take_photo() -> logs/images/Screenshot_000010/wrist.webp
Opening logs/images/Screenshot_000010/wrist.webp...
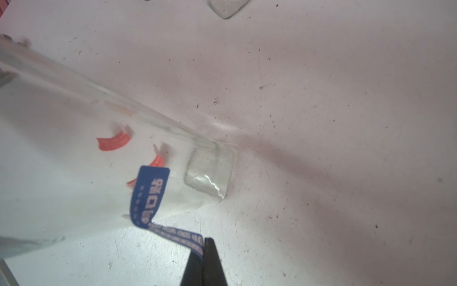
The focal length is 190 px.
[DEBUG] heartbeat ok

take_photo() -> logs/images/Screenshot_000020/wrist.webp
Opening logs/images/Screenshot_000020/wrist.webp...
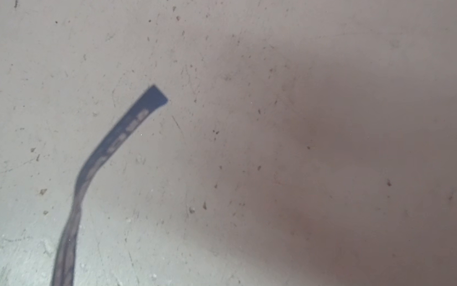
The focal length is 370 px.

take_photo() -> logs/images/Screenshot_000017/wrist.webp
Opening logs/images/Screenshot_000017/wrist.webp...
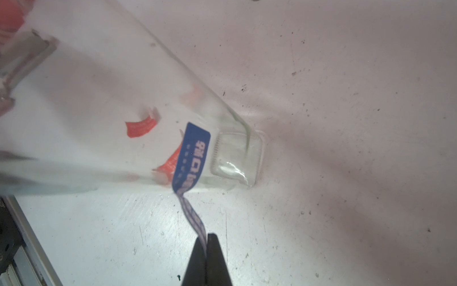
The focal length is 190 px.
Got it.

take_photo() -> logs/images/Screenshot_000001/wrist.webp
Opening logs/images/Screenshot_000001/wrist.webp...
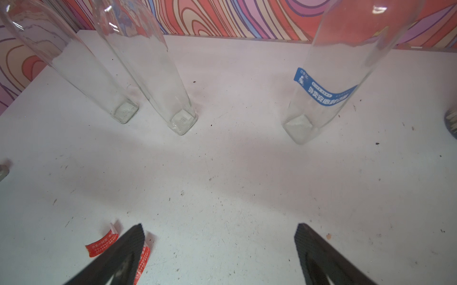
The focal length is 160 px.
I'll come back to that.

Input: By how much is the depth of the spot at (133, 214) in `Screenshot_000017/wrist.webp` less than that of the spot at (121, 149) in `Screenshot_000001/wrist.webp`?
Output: 110 millimetres
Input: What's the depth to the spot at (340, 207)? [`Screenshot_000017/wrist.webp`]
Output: 177 millimetres
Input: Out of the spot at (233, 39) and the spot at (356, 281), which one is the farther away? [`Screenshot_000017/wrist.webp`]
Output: the spot at (233, 39)
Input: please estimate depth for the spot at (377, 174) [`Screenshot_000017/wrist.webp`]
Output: 175 millimetres
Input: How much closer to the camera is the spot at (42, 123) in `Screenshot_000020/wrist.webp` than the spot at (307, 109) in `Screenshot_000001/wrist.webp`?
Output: 35 millimetres
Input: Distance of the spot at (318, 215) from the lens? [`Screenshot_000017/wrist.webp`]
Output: 179 millimetres
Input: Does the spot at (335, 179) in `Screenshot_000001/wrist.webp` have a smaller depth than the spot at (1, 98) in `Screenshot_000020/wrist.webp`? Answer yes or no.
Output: no
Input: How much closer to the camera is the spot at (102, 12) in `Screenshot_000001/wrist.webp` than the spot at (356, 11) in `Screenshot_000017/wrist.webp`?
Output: 45 millimetres
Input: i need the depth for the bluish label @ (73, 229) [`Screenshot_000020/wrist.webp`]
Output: 179 millimetres
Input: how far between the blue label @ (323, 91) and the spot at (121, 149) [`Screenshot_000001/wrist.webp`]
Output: 366 millimetres
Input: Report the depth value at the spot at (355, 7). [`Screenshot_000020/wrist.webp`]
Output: 172 millimetres
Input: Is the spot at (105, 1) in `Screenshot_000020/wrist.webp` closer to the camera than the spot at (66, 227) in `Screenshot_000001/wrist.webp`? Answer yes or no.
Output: yes
